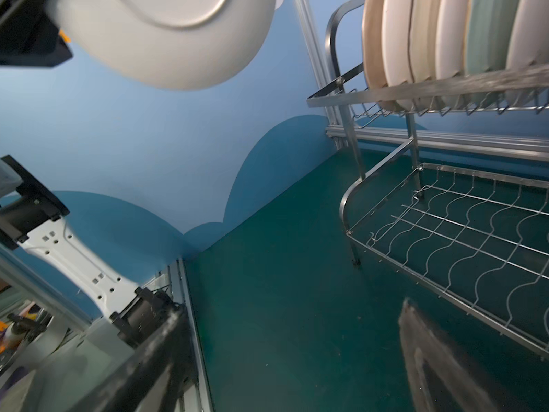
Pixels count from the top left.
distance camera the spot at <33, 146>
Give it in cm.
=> 56.7
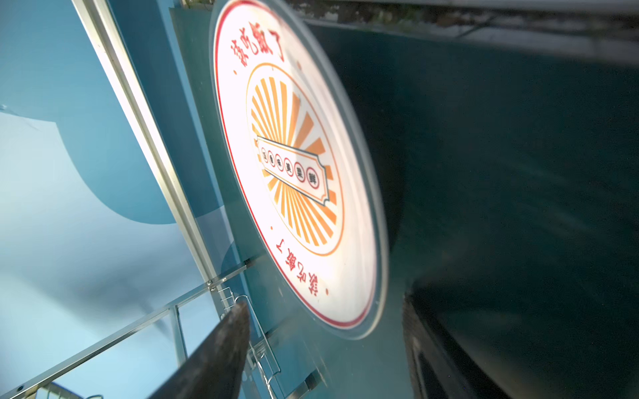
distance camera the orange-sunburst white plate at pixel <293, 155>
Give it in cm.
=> 12.9
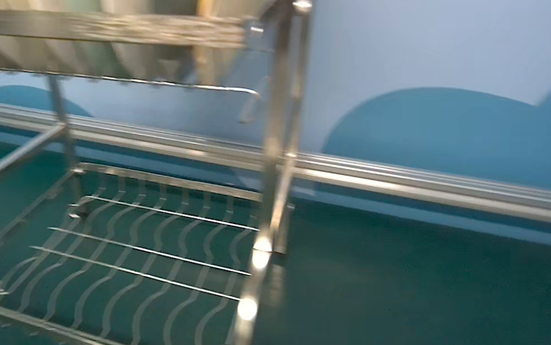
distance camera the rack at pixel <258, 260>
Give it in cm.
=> 30.0
